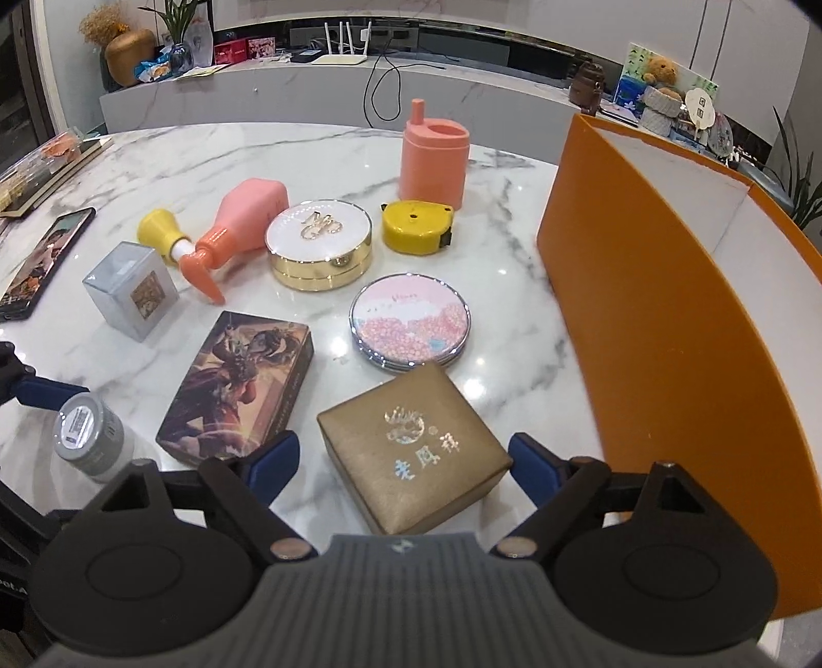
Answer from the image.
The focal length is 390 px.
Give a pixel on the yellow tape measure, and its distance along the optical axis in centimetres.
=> 417,226, 26.6 cm
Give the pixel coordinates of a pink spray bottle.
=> 237,221
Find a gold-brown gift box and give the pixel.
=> 411,447
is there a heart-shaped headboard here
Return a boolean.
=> False
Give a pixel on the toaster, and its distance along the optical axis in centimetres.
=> Toaster not visible
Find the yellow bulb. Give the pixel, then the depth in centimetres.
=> 157,229, 24.3 cm
